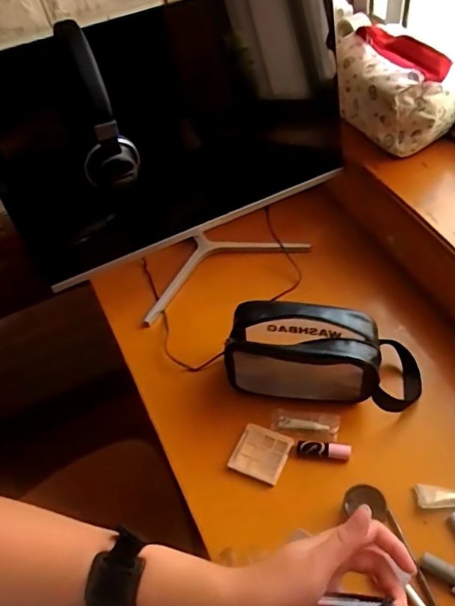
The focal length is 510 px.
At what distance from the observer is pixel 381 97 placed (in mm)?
810

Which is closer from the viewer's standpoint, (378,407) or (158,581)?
(158,581)

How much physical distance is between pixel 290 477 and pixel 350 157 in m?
0.542

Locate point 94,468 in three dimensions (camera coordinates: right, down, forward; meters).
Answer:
(-0.270, 0.349, 1.065)

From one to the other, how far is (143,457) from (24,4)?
2.733 feet

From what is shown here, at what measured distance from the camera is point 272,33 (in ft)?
4.326

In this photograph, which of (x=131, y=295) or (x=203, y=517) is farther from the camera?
(x=131, y=295)

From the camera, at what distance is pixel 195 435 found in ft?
2.384

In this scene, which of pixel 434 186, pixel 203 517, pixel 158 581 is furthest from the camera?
pixel 434 186

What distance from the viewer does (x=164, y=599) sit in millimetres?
343

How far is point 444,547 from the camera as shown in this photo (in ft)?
1.881

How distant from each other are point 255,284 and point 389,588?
64.9 centimetres

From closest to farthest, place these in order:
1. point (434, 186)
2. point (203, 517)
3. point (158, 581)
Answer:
point (158, 581)
point (203, 517)
point (434, 186)

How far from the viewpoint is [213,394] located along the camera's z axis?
2.501ft

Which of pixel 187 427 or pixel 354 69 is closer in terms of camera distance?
pixel 187 427

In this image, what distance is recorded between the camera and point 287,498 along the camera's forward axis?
0.654 m

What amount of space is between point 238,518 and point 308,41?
3.703 feet

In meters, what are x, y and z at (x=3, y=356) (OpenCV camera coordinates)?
(-0.564, 0.145, 1.353)

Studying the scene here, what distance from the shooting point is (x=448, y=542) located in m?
0.577

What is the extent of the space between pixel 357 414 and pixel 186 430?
0.248 m

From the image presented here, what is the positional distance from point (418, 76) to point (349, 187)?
7.87 inches

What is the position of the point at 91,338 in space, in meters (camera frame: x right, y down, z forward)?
(-0.369, 0.106, 1.447)

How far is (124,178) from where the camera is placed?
2.350ft
